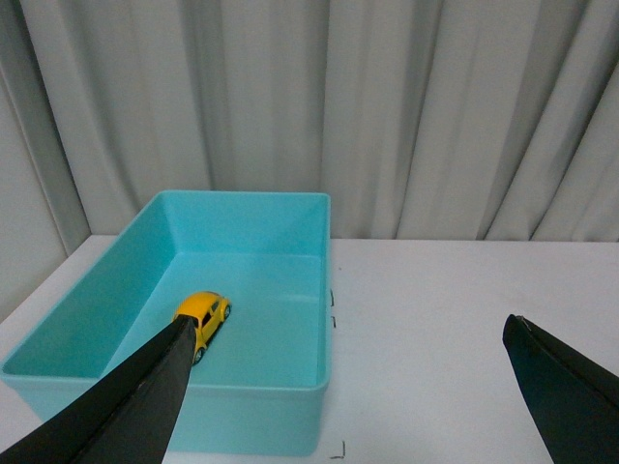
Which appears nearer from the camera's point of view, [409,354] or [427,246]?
[409,354]

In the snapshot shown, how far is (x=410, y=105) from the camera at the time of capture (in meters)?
0.502

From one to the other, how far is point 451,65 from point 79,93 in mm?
471

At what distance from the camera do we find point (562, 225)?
1.988ft

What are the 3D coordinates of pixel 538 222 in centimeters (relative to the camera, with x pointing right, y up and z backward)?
(36.4, 2.4, -61.0)

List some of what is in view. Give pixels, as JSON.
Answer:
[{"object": "yellow beetle toy", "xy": [201, 320]}, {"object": "teal bin", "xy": [243, 196]}]

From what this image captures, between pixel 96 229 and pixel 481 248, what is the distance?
0.615 meters

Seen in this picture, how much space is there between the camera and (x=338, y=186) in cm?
56.3

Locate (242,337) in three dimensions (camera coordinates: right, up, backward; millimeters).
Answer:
(-75, -112, -430)

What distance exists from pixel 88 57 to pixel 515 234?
26.21 inches

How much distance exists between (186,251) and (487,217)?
1.544ft

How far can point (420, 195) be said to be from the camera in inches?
22.40

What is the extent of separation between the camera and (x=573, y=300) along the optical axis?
0.510 meters

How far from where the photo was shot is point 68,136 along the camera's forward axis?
0.529m

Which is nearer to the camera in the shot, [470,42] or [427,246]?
[470,42]

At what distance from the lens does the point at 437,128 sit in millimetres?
512

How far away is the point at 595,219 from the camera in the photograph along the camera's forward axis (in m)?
0.597
